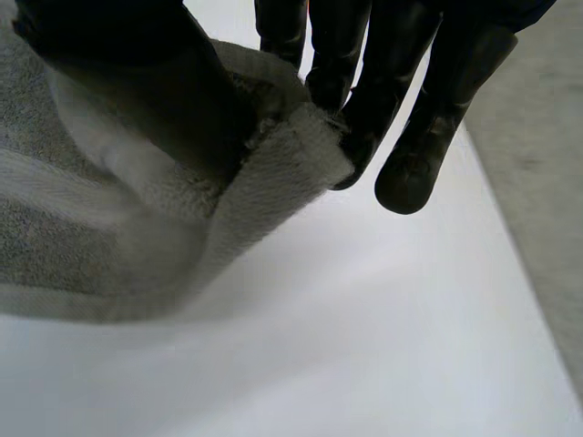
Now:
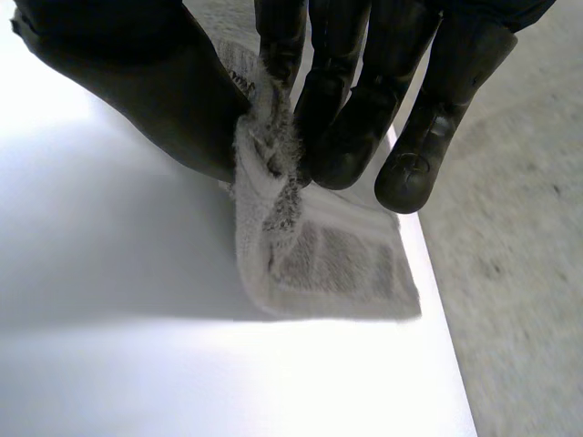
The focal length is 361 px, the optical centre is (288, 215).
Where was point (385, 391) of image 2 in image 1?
[442, 257]
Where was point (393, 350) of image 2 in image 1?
[447, 233]
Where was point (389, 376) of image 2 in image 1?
[445, 248]
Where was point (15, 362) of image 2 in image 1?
[277, 253]
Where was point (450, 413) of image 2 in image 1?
[500, 269]
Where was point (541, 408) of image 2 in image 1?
[573, 256]
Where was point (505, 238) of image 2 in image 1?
[537, 137]
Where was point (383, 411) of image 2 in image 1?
[441, 267]
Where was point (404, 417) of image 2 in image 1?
[458, 270]
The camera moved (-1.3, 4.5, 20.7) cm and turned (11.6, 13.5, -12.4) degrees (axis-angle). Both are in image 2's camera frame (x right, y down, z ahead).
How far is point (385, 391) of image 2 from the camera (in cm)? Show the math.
Match in image 1: (442, 257)
Lens distortion: small
Corrected for the turn = (442, 257) rotated by (-11.6, -13.5, 12.4) degrees = (335, 352)
Disparity in x = 335 − 385 = -50 px
Pixels from centre = 335 − 288 = 47 px
Depth = (focal length × move right − pixels from centre × move ahead) ÷ disparity = (361 × (-1.3) − 47 × 20.7) ÷ (-50) = (-469.3 − 972.9) ÷ (-50) = -1442.2 ÷ (-50) = 28.8 cm
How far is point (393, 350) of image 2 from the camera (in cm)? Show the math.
Match in image 1: (447, 233)
Lens distortion: small
Corrected for the turn = (447, 233) rotated by (-11.6, -13.5, 12.4) degrees = (343, 328)
Disparity in x = 343 − 393 = -50 px
Pixels from centre = 343 − 288 = 55 px
Depth = (focal length × move right − pixels from centre × move ahead) ÷ disparity = (361 × (-1.3) − 55 × 20.7) ÷ (-50) = (-469.3 − 1138.5) ÷ (-50) = -1607.8 ÷ (-50) = 32.2 cm
